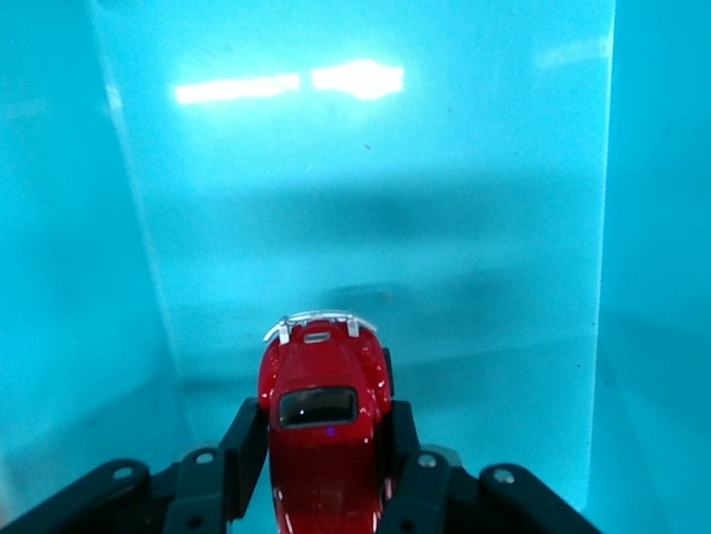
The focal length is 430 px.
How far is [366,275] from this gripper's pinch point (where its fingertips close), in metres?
0.076

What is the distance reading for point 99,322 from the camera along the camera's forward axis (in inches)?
6.70

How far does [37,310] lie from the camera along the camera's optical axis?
0.141 metres

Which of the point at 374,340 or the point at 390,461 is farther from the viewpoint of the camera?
the point at 374,340

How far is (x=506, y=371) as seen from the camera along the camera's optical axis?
9.01 inches

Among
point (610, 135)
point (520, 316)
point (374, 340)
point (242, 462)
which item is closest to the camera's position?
point (242, 462)

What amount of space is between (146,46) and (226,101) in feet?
0.128

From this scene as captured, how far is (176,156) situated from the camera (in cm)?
19.4

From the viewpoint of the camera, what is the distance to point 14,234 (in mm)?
135

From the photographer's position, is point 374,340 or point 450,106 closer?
point 374,340

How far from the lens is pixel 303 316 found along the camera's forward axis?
0.564 feet

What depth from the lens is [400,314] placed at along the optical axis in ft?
0.717

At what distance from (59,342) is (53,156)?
0.218 feet

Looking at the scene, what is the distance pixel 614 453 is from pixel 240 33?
0.862 feet

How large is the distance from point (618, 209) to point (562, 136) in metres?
0.042

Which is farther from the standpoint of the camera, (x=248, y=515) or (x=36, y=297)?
(x=248, y=515)

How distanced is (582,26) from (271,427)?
0.206 metres

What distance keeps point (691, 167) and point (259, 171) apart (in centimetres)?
17.0

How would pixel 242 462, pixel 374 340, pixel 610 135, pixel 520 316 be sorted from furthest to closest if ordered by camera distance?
pixel 520 316
pixel 610 135
pixel 374 340
pixel 242 462

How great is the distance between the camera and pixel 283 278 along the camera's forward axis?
211 millimetres

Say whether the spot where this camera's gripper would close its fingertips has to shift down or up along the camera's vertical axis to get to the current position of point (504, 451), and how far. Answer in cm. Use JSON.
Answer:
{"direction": "down", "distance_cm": 4.3}

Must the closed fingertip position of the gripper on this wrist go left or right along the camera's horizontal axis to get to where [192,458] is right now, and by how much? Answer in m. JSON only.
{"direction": "left", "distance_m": 0.034}

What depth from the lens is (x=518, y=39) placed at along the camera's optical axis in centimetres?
18.7

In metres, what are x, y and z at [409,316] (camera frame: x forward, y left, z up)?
(0.219, -0.026, -0.024)

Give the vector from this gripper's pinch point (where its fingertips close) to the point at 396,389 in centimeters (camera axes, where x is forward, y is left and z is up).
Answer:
(6.5, -3.1, -0.5)

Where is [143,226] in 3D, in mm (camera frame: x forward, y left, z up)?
(202, 101, 20)

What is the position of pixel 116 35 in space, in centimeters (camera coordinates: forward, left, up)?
(18.0, 10.3, 9.9)
